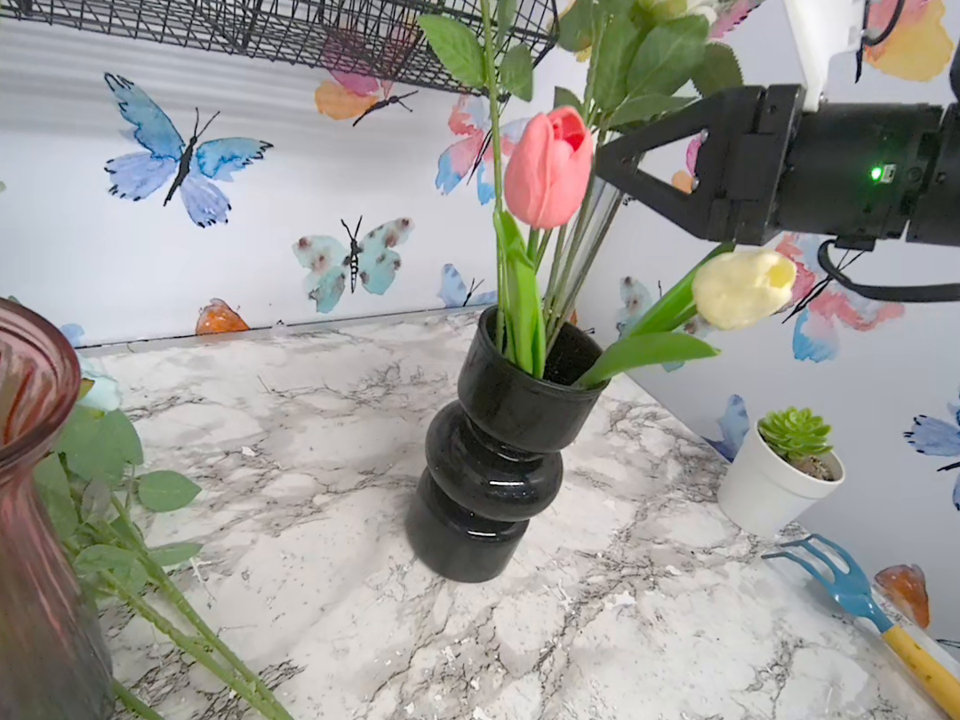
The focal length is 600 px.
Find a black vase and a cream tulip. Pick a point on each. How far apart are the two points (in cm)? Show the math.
Black vase: pixel (497, 439), depth: about 39.6 cm
Cream tulip: pixel (757, 288), depth: about 26.4 cm
Offset in the image plane: about 11.8 cm
Depth offset = 39.6 - 26.4 = 13.2 cm
Total distance = sqrt(offset in the image plane^2 + depth offset^2) = sqrt(11.8^2 + 13.2^2) = 17.7 cm
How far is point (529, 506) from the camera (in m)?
0.413
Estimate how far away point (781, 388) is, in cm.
72.0
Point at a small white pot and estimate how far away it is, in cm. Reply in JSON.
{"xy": [769, 492], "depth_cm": 58.5}
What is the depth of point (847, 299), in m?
0.651
